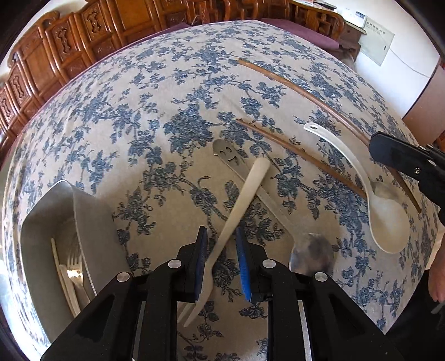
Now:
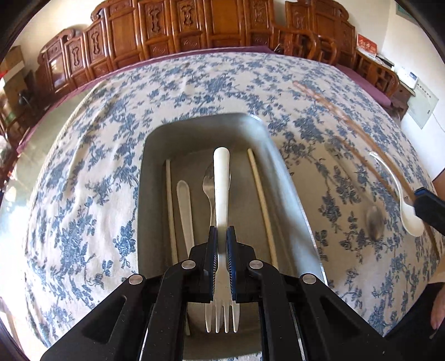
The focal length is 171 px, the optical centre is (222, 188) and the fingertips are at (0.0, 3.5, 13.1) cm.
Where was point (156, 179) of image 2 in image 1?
[48, 267]
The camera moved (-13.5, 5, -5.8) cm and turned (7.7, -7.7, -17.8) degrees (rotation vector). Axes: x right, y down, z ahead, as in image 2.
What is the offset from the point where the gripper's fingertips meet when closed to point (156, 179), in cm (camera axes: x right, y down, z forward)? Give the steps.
In image 1: (48, 267)
Lens distortion: too large to triangulate
Depth by eye ≈ 16.8 cm
Right of the camera ≈ -6.8 cm
Down from the camera ≈ -1.0 cm
Offset = (right, down, depth) − fingertips = (-6.8, -1.0, 16.8) − (0.0, 3.5, 13.1) = (-6.8, -4.5, 3.7) cm
Between the fingers? no
